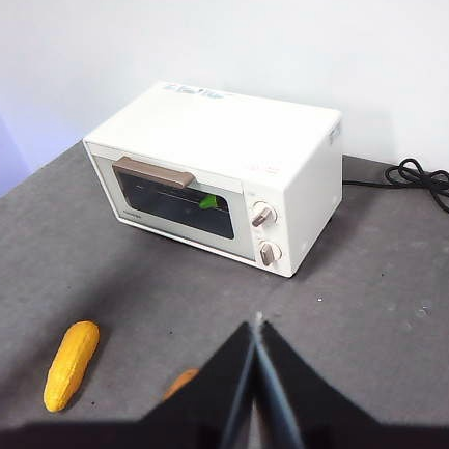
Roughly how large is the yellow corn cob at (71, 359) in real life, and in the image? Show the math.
Physical size ≈ 12.9 cm
Edges: (50, 411), (88, 321)
Size in the image = √((88 − 50)² + (411 − 321)²) = 98 px
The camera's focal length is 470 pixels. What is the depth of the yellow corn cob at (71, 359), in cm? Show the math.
Distance from the camera = focal length × physical size / size in the image = 470 × 12.9 / 98 = 61.9 cm
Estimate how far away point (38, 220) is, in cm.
92.3
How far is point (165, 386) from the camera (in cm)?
63.8
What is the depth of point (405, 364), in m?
0.623
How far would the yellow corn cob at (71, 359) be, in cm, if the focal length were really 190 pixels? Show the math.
Distance from the camera = focal length × physical size / size in the image = 190 × 12.9 / 98 = 25.0 cm
